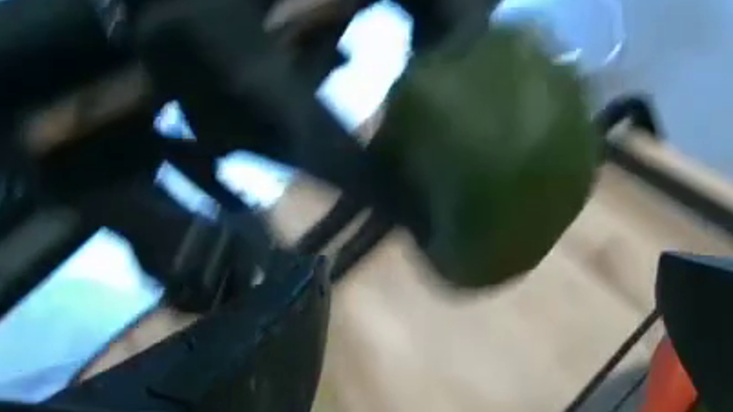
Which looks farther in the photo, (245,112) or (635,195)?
(635,195)

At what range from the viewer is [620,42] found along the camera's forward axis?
1.79 metres

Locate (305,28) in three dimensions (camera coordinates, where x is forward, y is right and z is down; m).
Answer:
(0.187, -0.019, -0.056)

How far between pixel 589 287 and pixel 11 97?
44.5cm

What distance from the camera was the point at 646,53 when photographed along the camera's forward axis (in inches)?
67.45

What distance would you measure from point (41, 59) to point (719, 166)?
1570 mm

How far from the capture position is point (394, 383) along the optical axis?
546 millimetres

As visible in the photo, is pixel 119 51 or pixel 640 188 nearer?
pixel 119 51

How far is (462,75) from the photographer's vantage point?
0.517 feet

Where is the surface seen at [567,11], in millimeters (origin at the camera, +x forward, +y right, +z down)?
(2005, 718, -692)

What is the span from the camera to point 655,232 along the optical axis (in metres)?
0.49

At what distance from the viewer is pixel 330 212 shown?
2.277 feet

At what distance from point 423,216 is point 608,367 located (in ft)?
1.18

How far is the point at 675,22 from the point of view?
172.1 cm

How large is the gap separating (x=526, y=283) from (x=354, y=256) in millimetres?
197

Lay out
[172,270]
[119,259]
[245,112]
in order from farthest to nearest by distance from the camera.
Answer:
[119,259] → [172,270] → [245,112]

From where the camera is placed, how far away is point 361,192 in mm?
171

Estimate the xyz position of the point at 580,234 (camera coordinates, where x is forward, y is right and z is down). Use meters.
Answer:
(0.528, 0.198, 0.026)

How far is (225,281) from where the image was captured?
2.026ft

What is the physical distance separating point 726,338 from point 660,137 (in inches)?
20.44

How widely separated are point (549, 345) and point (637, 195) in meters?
0.16

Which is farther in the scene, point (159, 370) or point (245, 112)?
point (245, 112)

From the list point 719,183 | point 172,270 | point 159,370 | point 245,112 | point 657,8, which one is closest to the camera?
point 159,370
